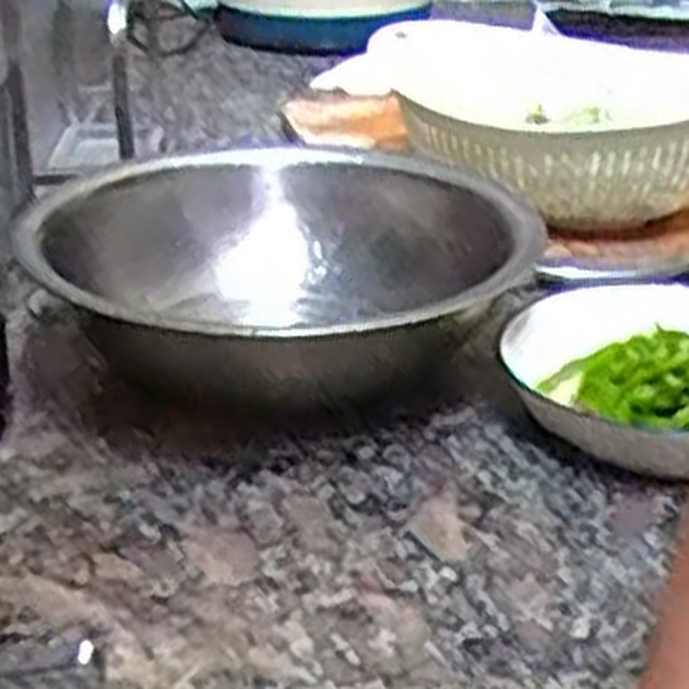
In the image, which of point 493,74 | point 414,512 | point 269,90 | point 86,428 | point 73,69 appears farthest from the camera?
point 269,90

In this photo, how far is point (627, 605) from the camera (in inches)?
21.34

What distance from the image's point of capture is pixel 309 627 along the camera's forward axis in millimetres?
520

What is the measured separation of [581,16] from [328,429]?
1.103m

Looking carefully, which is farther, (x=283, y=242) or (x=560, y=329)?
(x=283, y=242)

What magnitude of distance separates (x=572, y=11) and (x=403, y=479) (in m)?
1.140

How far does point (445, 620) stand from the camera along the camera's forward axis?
20.77 inches

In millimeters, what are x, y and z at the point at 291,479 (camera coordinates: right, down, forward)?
(-25, 63, 616)

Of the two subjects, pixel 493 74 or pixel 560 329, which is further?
pixel 493 74

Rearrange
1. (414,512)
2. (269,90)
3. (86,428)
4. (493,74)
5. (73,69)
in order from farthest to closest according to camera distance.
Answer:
(269,90), (73,69), (493,74), (86,428), (414,512)

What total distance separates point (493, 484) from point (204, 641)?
6.70 inches

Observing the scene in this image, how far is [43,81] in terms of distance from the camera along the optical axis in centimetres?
96.3

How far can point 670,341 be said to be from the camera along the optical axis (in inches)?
25.75

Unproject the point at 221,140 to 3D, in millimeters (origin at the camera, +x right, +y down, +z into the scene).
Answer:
(-108, -178, 1142)

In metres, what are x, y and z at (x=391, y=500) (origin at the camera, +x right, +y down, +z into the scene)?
(0.021, 0.070, 0.603)

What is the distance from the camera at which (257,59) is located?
134.8cm

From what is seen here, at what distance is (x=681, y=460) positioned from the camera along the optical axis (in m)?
0.615

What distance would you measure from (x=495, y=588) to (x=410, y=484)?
0.277 ft

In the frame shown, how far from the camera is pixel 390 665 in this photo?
503 mm

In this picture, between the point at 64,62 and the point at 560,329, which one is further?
the point at 64,62

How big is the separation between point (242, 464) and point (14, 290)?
0.804 feet

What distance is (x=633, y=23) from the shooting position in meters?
1.639

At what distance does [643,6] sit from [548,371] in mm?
1102
